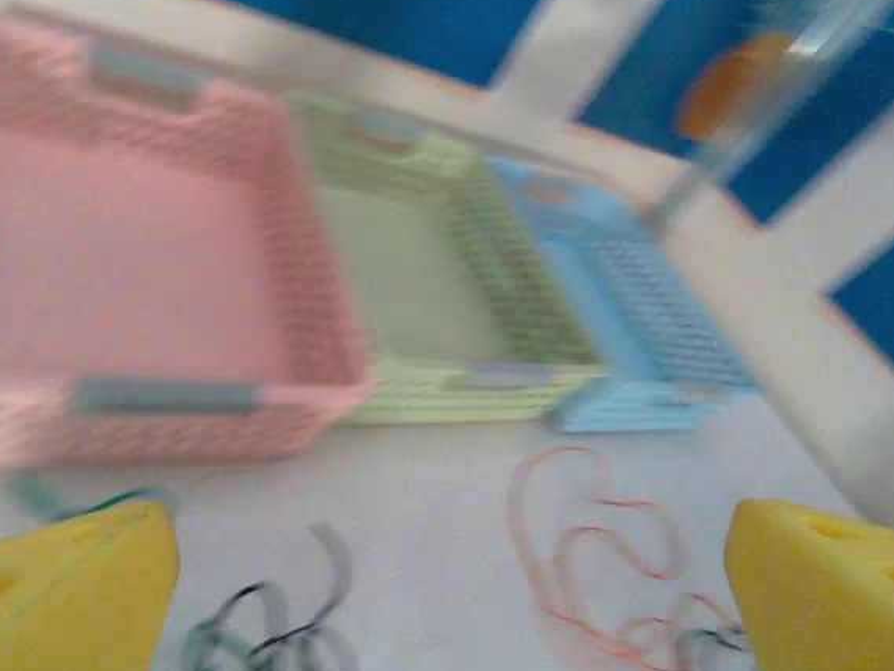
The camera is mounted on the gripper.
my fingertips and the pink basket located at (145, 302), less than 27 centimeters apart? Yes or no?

no

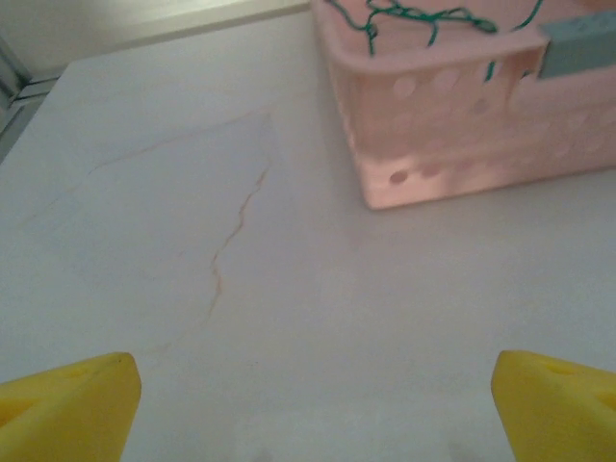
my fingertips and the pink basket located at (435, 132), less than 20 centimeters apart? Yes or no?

yes

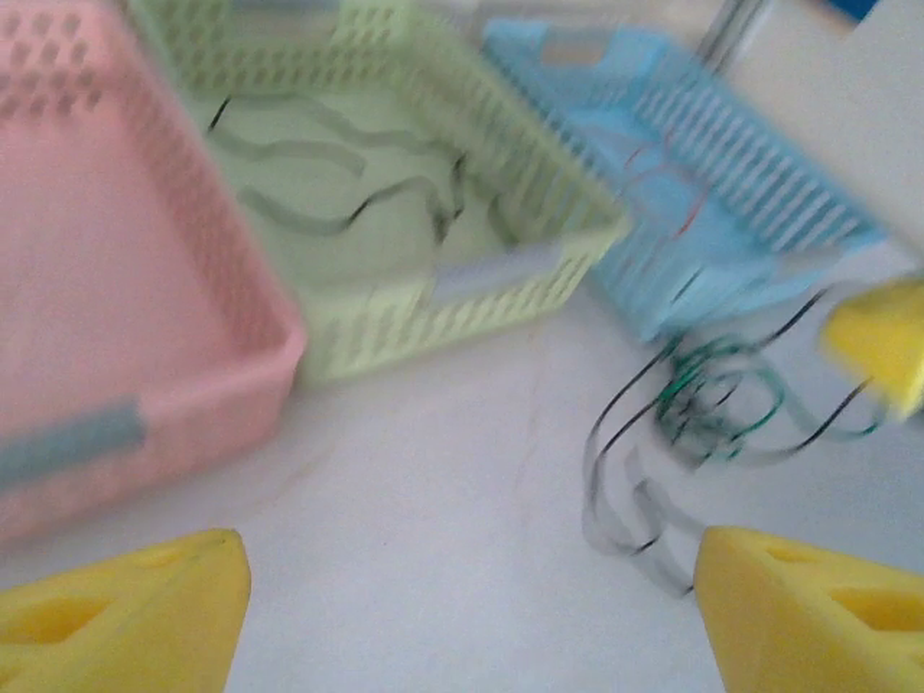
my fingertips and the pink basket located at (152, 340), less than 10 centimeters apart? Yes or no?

no

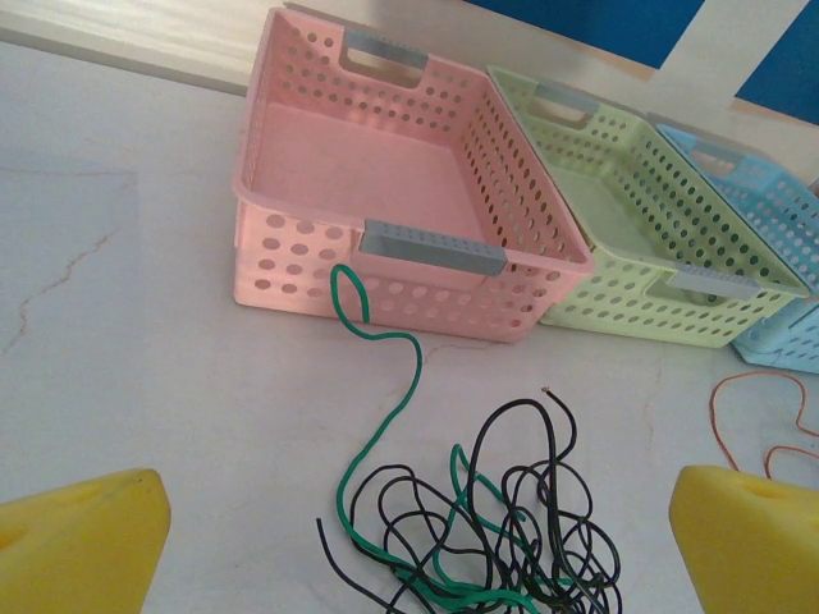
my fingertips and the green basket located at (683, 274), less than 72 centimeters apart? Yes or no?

yes

